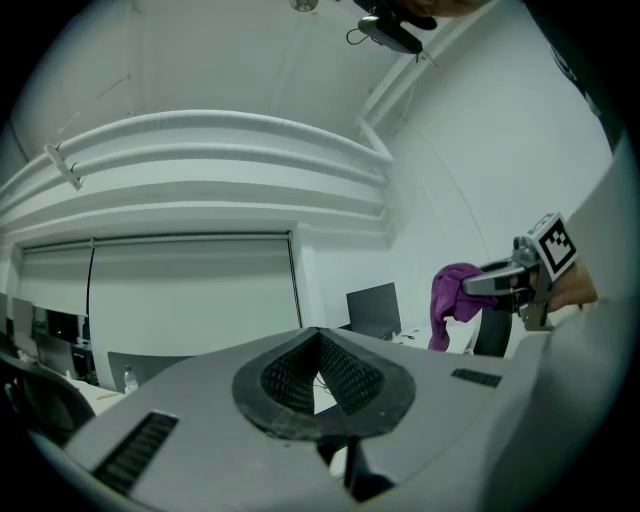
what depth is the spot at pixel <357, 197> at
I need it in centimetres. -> 137 centimetres
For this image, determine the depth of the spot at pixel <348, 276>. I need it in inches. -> 47 inches
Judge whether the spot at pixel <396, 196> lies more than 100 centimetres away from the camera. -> yes
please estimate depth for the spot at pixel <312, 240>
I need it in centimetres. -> 112 centimetres
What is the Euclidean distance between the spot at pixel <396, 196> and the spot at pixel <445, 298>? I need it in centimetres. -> 159 centimetres
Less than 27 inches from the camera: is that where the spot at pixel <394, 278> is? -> no
